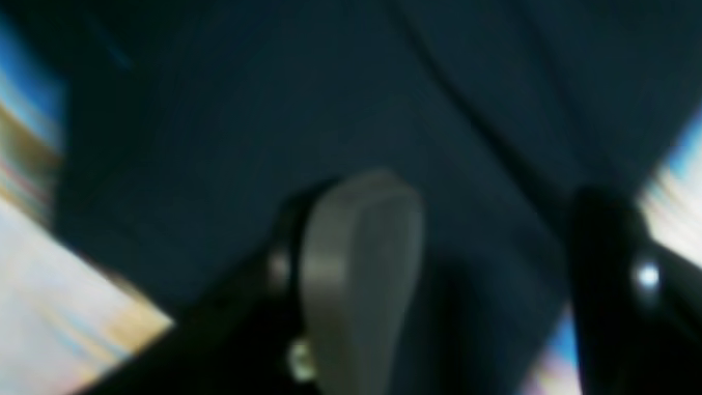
(1) whats closer to the camera pixel x=531, y=385 or pixel x=229, y=310
Solution: It's pixel x=229, y=310.
(2) What depth does the camera see pixel x=222, y=256 at?
Solution: Looks like 19.5 centimetres.
(3) At what distance from the camera does pixel x=199, y=263 appear?
Solution: The depth is 19.7 centimetres.
(4) Please report the distance between the lens and pixel x=442, y=370.
Solution: About 17.7 centimetres from the camera.
(5) Distance of pixel x=61, y=291 from camera < 10 centimetres? (yes/no)
Solution: no
(6) At what distance from the camera does pixel x=361, y=55 appear?
Solution: Roughly 19.4 centimetres from the viewpoint.
